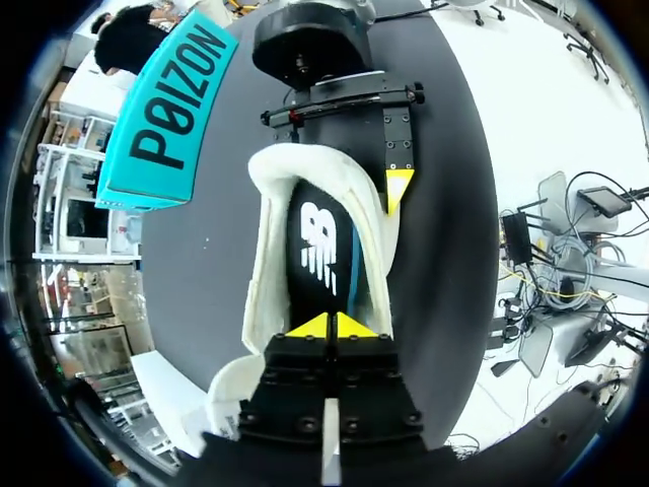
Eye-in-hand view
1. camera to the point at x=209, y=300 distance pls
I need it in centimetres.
27.6 cm, roughly.
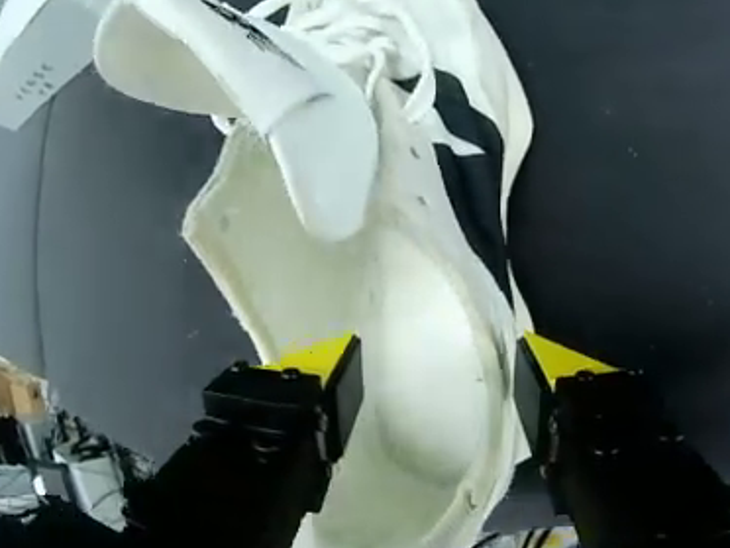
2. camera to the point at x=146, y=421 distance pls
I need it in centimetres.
30.4 cm, roughly.
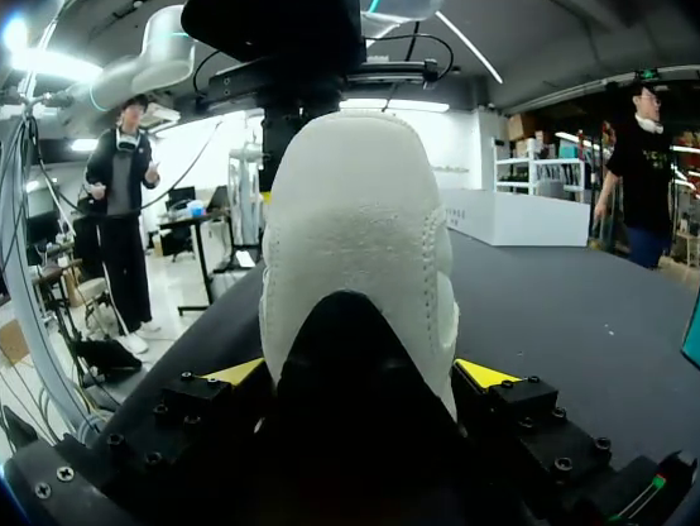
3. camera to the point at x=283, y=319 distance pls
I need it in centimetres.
7.9 cm, roughly.
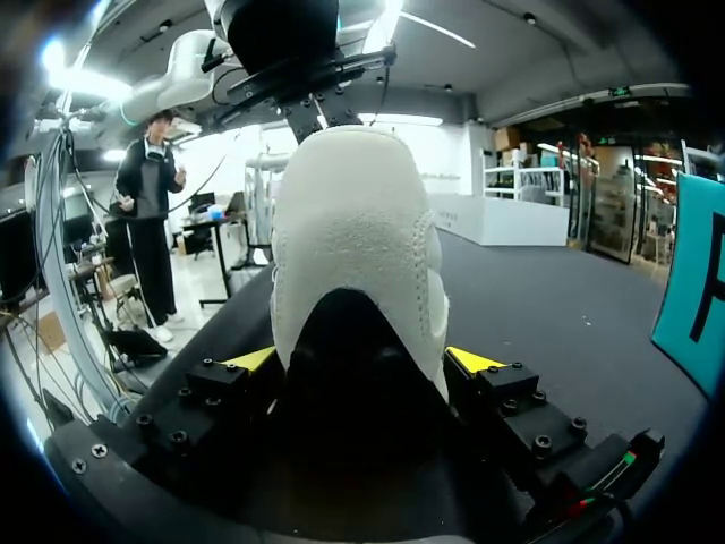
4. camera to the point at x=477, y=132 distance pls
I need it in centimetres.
412.8 cm, roughly.
